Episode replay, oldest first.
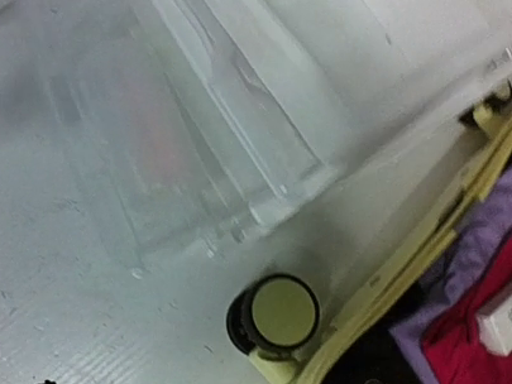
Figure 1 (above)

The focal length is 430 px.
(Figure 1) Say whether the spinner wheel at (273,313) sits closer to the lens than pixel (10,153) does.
yes

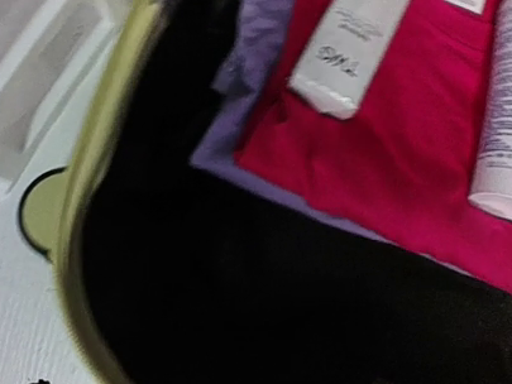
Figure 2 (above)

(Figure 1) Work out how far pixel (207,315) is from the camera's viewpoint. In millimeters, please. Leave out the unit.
322

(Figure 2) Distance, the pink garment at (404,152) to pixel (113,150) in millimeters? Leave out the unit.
139

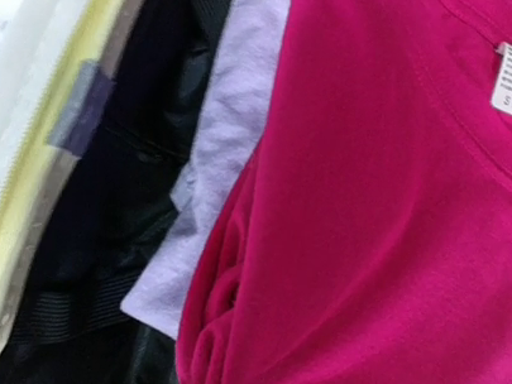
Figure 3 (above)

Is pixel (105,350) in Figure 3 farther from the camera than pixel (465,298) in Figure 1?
no

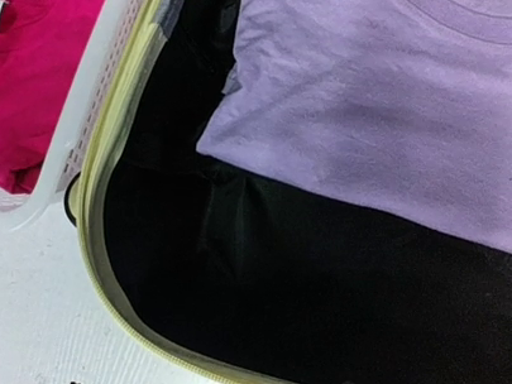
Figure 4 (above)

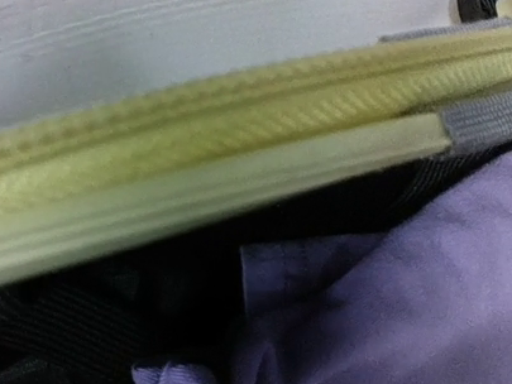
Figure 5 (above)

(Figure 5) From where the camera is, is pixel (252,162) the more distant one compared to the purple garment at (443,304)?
no

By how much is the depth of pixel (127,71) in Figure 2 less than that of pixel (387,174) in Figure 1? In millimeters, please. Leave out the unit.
206

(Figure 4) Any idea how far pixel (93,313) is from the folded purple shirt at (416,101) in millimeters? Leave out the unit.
282

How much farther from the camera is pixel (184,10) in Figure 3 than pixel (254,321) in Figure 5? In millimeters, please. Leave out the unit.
86

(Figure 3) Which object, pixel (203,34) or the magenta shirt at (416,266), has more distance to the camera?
pixel (203,34)

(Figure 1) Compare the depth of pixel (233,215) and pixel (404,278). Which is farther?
pixel (233,215)

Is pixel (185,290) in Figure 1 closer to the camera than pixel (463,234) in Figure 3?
no

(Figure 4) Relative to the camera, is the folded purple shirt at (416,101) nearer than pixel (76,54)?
yes

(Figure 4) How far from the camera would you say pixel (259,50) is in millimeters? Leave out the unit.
278

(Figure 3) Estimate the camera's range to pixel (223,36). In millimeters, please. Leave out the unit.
196

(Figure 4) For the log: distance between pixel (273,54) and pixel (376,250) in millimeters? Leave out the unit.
150

